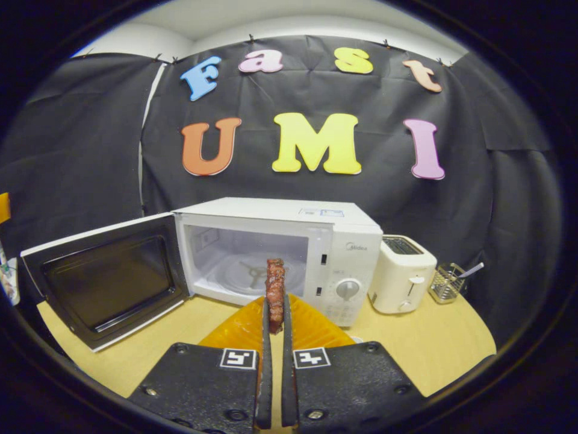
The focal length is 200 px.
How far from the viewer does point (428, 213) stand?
67.0 centimetres

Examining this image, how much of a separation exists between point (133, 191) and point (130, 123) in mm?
427

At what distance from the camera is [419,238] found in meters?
0.70

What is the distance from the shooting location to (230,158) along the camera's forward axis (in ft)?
2.55

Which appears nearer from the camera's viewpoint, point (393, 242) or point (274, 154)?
point (393, 242)

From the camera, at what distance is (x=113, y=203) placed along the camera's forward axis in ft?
2.06

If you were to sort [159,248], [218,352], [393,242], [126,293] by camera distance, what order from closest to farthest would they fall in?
1. [218,352]
2. [126,293]
3. [159,248]
4. [393,242]

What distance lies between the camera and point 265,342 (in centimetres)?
7.7

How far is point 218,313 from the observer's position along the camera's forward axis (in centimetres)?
37.5

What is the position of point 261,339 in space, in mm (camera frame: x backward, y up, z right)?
(-79, -71, -12)

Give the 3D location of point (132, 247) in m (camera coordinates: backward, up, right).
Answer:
(-0.273, -0.065, -0.297)

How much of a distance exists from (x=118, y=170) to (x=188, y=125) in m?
0.44

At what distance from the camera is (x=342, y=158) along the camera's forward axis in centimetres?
71.7

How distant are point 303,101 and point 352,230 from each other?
713 mm

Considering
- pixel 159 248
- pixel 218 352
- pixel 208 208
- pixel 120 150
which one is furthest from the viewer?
pixel 120 150

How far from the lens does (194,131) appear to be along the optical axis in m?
0.75

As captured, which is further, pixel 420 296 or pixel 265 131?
pixel 265 131

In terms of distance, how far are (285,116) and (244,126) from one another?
18.3 cm

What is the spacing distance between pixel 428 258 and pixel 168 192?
1083 millimetres

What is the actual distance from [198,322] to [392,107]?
3.553ft

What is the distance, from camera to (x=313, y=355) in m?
0.06

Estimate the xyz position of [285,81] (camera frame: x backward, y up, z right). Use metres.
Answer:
(-0.674, 0.704, 0.007)

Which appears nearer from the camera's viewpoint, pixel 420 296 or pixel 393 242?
pixel 420 296
